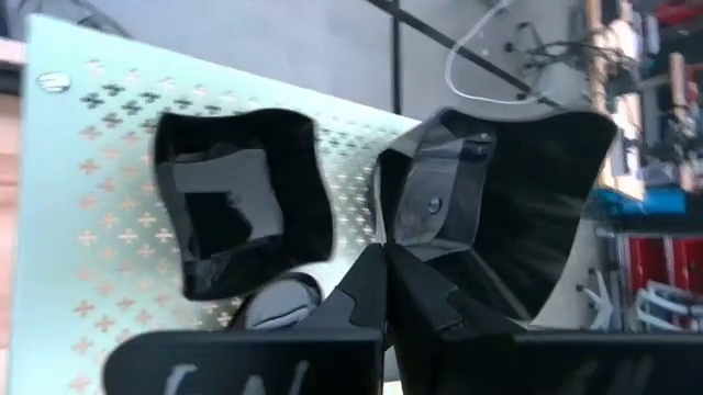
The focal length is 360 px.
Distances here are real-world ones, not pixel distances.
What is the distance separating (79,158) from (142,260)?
0.182ft

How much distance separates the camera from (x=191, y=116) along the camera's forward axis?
17.9 centimetres

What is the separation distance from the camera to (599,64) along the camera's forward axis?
152.7cm

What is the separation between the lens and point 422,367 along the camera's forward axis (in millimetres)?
69

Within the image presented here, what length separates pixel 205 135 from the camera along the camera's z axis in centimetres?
18.4

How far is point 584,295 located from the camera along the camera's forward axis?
3401 mm

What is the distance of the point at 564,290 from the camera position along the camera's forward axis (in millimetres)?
3111

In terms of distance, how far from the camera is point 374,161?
28.4cm

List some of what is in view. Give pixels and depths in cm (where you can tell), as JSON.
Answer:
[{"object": "wavy black mini plate", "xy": [237, 203], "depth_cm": 18.5}, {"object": "glossy black square mini plate", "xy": [516, 209]}]

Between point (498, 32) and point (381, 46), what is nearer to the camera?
point (381, 46)

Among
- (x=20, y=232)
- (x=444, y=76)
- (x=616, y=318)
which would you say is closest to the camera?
(x=20, y=232)

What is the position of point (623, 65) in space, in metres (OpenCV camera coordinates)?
(1.200, -0.607, 1.570)

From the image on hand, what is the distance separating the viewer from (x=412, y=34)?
78.45 inches

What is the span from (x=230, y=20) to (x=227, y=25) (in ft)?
0.078

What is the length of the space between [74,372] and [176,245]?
6.8 cm

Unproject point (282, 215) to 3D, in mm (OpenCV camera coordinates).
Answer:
(-41, 8, 205)

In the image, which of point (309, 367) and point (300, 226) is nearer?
point (309, 367)

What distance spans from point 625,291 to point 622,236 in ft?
1.860
